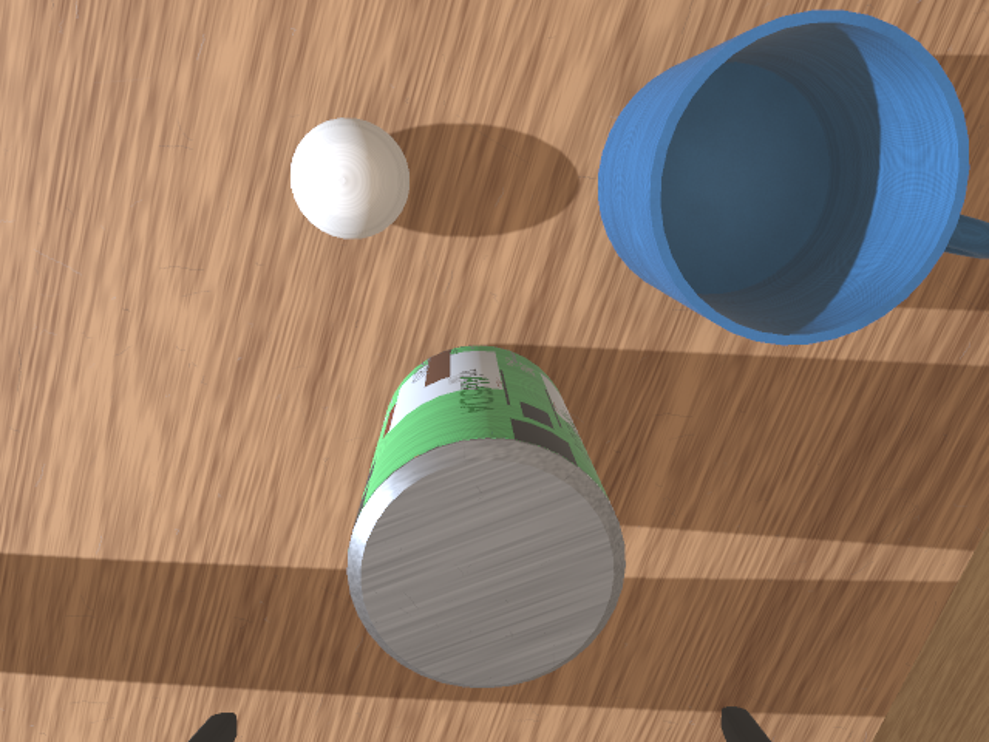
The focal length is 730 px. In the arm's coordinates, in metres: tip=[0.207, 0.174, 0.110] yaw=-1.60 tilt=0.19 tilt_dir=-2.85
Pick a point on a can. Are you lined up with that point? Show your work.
Can: at (482, 526)
Going straight down, the gripper lands at: (470, 518)
Error right in the image ≈ 0.003 m
Error up in the image ≈ -0.002 m
Image right, in the arm's axes = (cos(yaw), sin(yaw)) = (cos(-1.60), sin(-1.60)) = (-0.029, -1.000)
Image up, in the arm's axes = (-sin(yaw), cos(yaw)) = (1.000, -0.029)
Move = error right × image right + error up × image up = 0.003 × (-0.029, -1.000) + (-0.002) × (1.000, -0.029) = (-0.002, -0.003) m
New position = tip + move = (0.207, 0.174) + (-0.002, -0.003) = (0.205, 0.171) m
Distance to move = √((-0.002)² + (-0.003)²) = 0.004 m
Lined up (within 0.02 m)? 0.004 < 0.02, so yes
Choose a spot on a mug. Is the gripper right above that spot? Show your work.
Mug: at (791, 178)
Going straight down, the gripper lands at: (470, 518)
Error right in the image ≈ 0.125 m
Error up in the image ≈ 0.080 m
Image right, in the arm's axes = (cos(yaw), sin(yaw)) = (cos(-1.60), sin(-1.60)) = (-0.029, -1.000)
Image up, in the arm's axes = (-sin(yaw), cos(yaw)) = (1.000, -0.029)
Move = error right × image right + error up × image up = 0.125 × (-0.029, -1.000) + 0.080 × (1.000, -0.029) = (0.076, -0.127) m
New position = tip + move = (0.207, 0.174) + (0.076, -0.127) = (0.283, 0.047) m
Distance to move = √(0.076² + (-0.127)²) = 0.148 m
Lined up (within 0.02 m)? 0.148 ≥ 0.02, so no
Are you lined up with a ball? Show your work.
Ball: at (350, 178)
Going straight down, the gripper lands at: (470, 518)
Error right in the image ≈ -0.033 m
Error up in the image ≈ 0.083 m
Image right, in the arm's axes = (cos(yaw), sin(yaw)) = (cos(-1.60), sin(-1.60)) = (-0.029, -1.000)
Image up, in the arm's axes = (-sin(yaw), cos(yaw)) = (1.000, -0.029)
Move = error right × image right + error up × image up = -0.033 × (-0.029, -1.000) + 0.083 × (1.000, -0.029) = (0.084, 0.031) m
New position = tip + move = (0.207, 0.174) + (0.084, 0.031) = (0.291, 0.205) m
Distance to move = √(0.084² + 0.031²) = 0.090 m
Lined up (within 0.02 m)? 0.090 ≥ 0.02, so no
